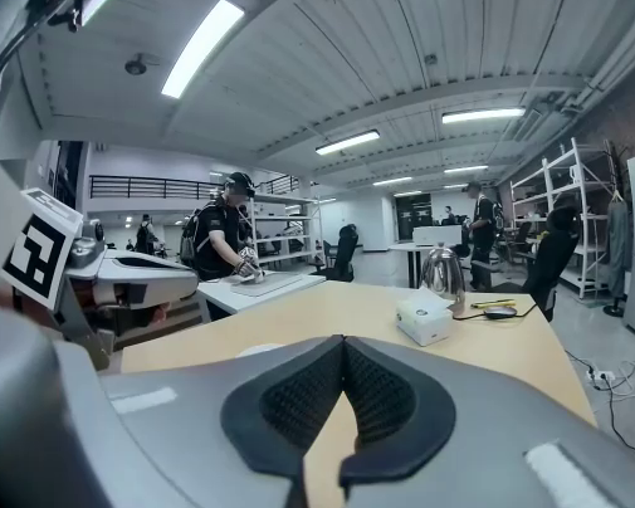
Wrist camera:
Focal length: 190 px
The depth of the point at (258, 331) is 0.58 meters.
The depth of the point at (362, 165) is 4.17 meters.
The depth of the point at (293, 165) is 4.38 meters.
The depth of the point at (338, 278) is 2.45 meters.
